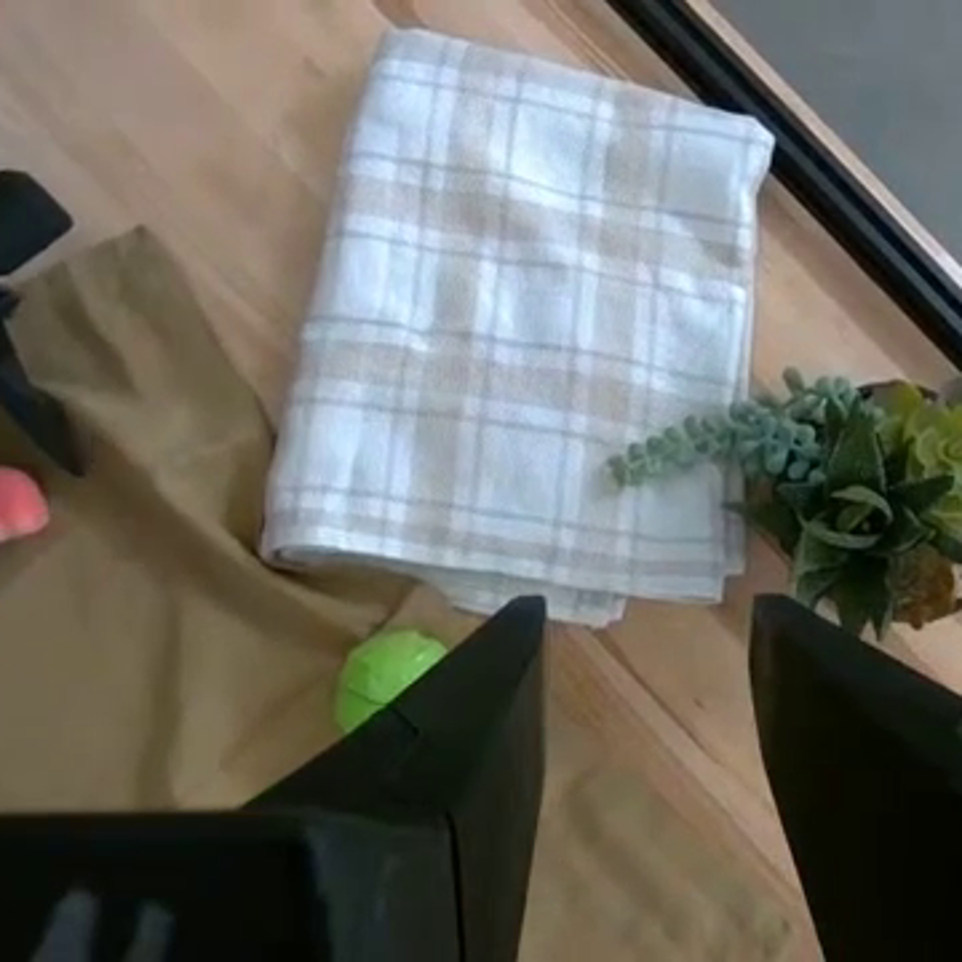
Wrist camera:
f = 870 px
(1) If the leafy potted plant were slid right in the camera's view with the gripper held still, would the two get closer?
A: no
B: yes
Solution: A
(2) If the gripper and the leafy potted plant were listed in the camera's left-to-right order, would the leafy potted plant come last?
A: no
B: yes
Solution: B
